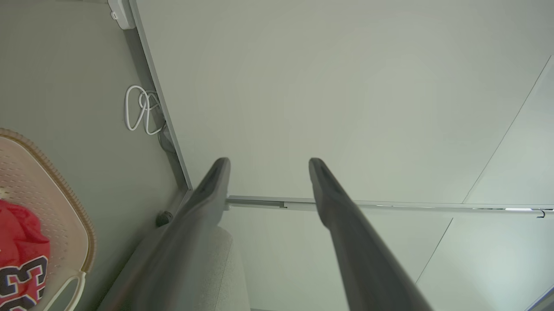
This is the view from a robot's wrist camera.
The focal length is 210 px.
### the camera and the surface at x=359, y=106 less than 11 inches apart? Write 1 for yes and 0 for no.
0

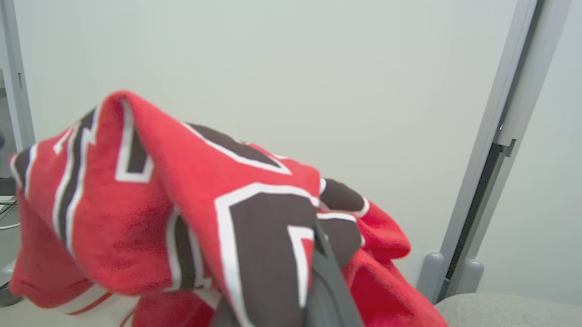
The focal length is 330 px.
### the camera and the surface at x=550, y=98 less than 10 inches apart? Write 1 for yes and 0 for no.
0

